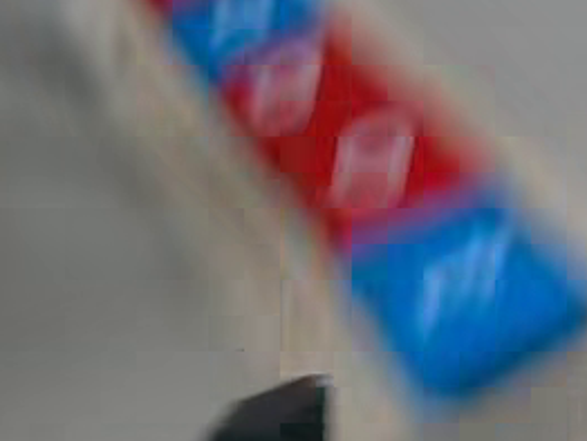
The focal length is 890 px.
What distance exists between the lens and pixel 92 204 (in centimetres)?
18.9

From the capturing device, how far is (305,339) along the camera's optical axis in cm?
14.8

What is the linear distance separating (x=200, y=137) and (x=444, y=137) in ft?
0.172

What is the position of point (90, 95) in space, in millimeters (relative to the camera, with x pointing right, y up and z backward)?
(-45, 28, -213)

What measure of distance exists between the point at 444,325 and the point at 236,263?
0.047 m

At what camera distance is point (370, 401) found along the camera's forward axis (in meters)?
0.135

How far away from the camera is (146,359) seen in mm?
158

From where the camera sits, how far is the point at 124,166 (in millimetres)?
194

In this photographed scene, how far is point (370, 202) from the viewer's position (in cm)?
15.5

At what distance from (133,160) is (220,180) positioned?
0.026 meters

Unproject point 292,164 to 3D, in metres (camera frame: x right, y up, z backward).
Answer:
(0.000, 0.010, -0.167)

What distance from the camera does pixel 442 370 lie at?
12.8cm

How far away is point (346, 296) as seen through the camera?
0.145 meters

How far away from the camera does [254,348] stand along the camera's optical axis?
5.98 inches

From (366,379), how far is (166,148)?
7.5 centimetres

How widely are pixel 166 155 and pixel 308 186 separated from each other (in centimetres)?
4.0

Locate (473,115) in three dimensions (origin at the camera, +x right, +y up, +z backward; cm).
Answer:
(3.5, 2.0, -17.2)

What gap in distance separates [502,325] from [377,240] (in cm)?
2.8
